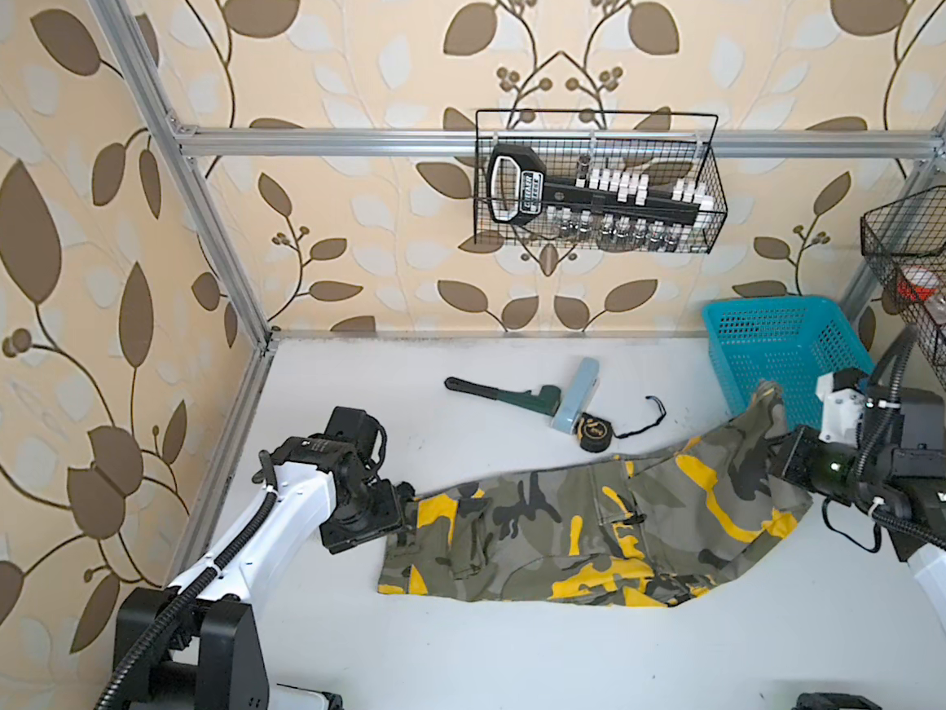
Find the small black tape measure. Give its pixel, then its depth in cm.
(593, 434), 103.9 cm
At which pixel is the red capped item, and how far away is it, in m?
(919, 284), 0.821 m
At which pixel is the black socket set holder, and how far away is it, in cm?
(519, 190), 86.6 cm
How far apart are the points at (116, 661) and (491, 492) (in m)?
0.589
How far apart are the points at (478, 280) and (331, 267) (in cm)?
28.1
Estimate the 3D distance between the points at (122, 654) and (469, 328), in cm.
91.7
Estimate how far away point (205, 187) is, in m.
1.012
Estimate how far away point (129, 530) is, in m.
0.857
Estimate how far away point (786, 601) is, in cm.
90.1
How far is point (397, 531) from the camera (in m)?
0.784
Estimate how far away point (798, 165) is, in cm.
98.8
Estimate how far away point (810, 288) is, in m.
1.177
